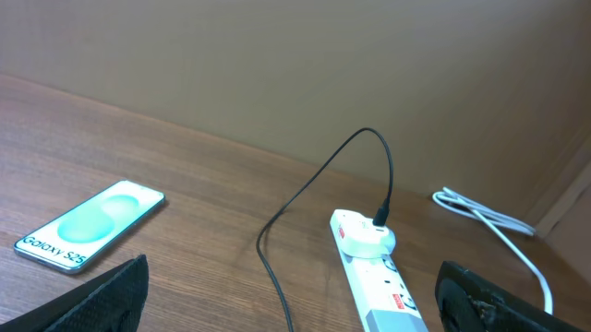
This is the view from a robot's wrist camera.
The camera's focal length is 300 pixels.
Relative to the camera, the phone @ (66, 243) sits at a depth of 29 cm.
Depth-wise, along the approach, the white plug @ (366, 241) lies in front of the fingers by 22 cm.
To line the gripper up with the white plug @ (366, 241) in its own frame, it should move 9 cm right and 16 cm down.
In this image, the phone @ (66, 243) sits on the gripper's left.
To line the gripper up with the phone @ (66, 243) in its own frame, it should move 22 cm left and 12 cm down.
